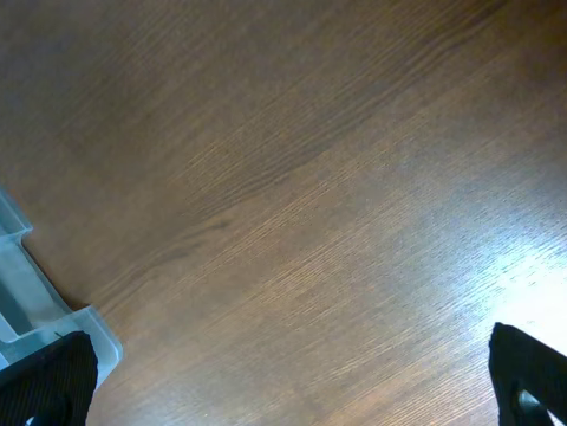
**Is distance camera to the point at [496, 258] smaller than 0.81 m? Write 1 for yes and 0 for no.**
1

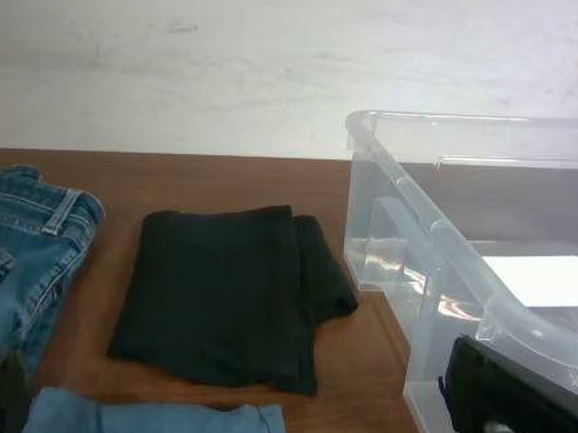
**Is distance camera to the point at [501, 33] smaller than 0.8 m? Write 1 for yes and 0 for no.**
1

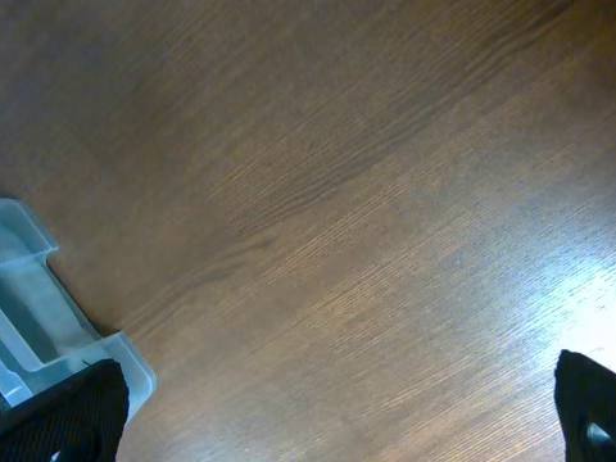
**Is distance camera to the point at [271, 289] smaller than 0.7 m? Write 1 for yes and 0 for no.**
1

